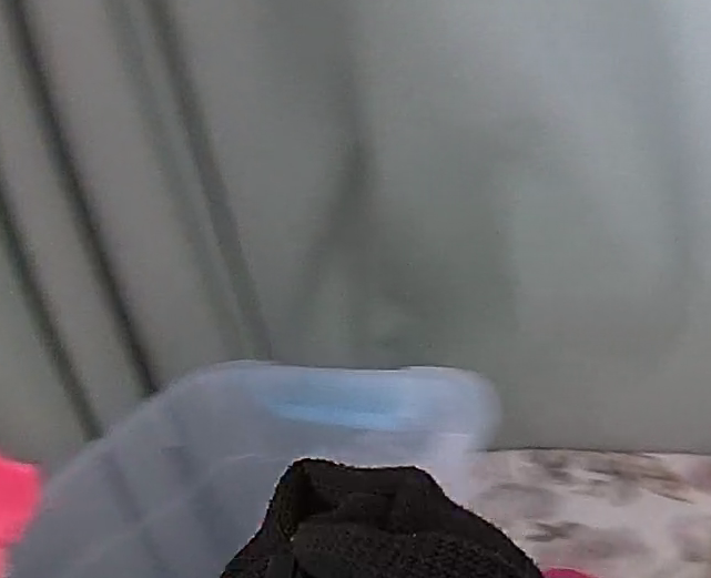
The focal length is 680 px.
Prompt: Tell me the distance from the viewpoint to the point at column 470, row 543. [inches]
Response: 3.8 inches

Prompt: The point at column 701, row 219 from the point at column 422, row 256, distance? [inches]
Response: 7.6 inches

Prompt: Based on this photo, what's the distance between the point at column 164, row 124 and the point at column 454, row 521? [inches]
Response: 15.5 inches

